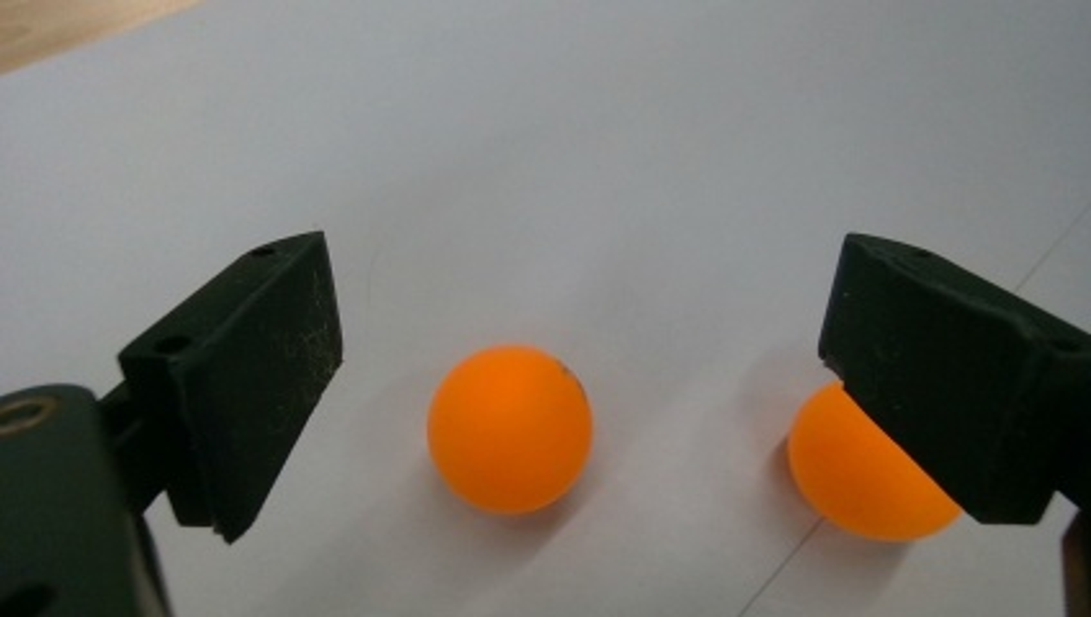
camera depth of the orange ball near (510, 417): 12.2cm.
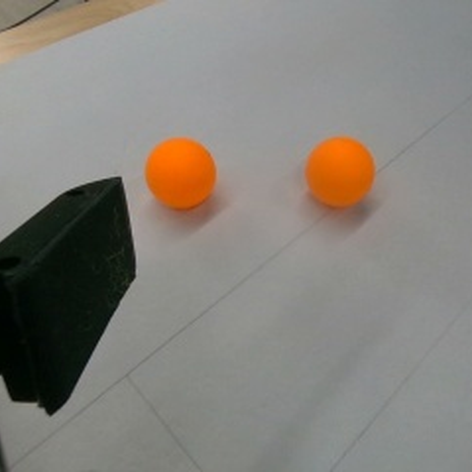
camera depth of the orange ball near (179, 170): 23.1cm.
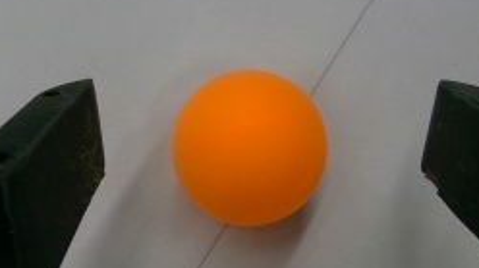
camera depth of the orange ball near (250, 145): 9.3cm.
